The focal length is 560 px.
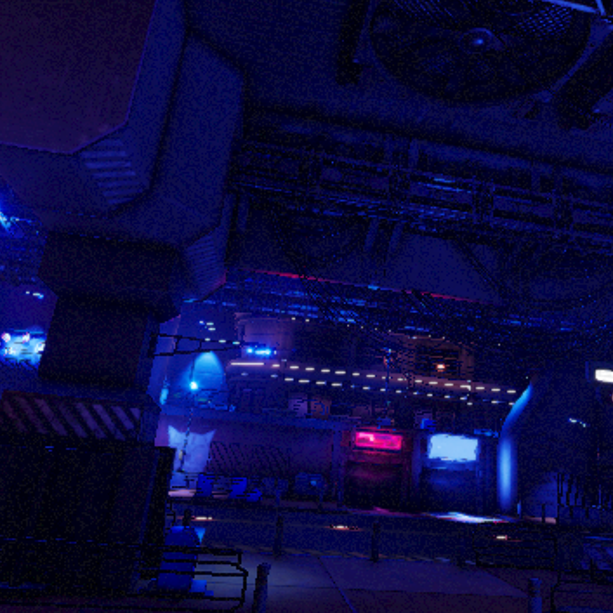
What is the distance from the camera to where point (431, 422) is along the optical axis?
38.6 metres

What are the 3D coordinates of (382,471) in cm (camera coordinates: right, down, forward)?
(526, 1077, 3757)

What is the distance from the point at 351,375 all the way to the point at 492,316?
13.1 meters

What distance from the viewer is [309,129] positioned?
16876mm

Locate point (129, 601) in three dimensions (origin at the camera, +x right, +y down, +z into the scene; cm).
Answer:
(-326, 551, 1148)

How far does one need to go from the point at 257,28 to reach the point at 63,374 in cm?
947

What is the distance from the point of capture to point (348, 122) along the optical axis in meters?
16.9

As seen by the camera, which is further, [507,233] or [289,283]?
[289,283]

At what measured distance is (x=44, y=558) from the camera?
1194cm

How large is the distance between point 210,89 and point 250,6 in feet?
7.88

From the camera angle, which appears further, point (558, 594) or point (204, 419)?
point (204, 419)

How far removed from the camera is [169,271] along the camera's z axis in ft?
45.9

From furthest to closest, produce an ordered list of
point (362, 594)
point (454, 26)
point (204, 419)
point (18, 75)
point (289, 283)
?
point (204, 419) → point (289, 283) → point (362, 594) → point (454, 26) → point (18, 75)

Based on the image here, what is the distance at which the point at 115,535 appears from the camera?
12.1 m

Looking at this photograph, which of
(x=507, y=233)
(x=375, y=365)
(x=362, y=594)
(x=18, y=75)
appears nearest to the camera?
(x=18, y=75)

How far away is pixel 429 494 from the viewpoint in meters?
37.5

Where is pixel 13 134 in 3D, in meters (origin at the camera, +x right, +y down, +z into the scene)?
(-4.85, -2.92, 9.66)

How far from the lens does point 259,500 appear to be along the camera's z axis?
30170 mm

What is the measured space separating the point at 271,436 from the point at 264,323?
35.0 ft

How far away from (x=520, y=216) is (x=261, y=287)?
19.3 metres

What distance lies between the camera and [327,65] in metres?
14.4

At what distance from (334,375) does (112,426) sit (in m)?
30.7

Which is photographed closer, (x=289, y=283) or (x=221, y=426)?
(x=289, y=283)
